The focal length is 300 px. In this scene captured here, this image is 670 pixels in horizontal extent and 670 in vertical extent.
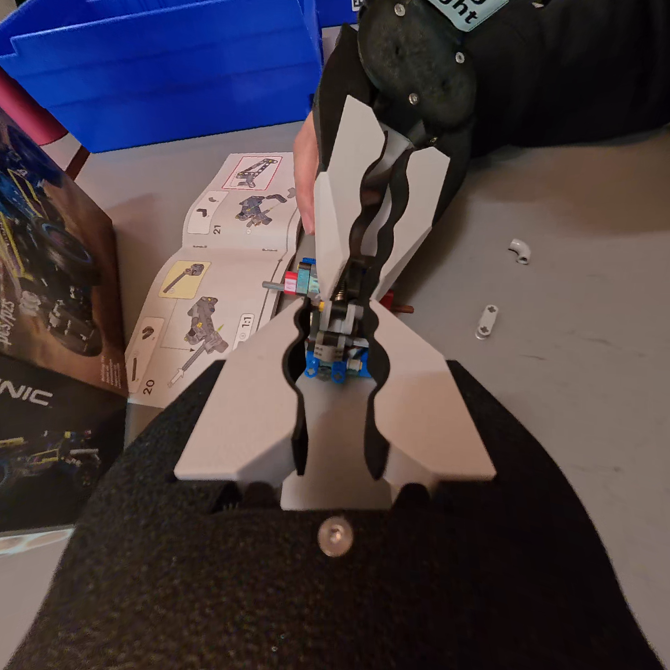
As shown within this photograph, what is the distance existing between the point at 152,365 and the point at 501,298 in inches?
9.55

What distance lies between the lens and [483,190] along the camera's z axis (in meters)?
0.247

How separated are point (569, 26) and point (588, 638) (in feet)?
1.112

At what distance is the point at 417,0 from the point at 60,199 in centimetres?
25.9

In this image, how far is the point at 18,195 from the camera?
177 millimetres

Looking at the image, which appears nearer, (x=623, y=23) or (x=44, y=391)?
(x=44, y=391)

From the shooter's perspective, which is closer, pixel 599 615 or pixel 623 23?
pixel 599 615

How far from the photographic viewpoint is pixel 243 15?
0.245m

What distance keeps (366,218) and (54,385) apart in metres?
0.226

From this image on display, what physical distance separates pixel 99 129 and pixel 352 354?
1.277ft

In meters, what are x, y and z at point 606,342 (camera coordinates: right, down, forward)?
(0.164, 0.004, 0.176)

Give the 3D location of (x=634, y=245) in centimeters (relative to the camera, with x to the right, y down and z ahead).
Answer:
(21.0, -6.3, 20.4)

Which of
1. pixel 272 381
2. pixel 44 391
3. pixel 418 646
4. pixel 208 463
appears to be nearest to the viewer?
pixel 418 646

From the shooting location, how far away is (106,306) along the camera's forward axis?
0.213 m

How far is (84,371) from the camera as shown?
0.169 m

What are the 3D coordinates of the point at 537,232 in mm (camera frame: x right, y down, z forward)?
(153, -77, 220)

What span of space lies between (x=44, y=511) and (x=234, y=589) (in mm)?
140

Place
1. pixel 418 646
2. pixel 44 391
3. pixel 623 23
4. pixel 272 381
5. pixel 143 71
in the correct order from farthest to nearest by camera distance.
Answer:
1. pixel 143 71
2. pixel 623 23
3. pixel 44 391
4. pixel 272 381
5. pixel 418 646

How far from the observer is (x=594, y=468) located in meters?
0.148

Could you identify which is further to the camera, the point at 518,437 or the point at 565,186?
the point at 565,186

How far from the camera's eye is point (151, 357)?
207mm

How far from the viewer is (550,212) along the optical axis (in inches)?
8.93

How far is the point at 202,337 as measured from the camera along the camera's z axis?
207mm
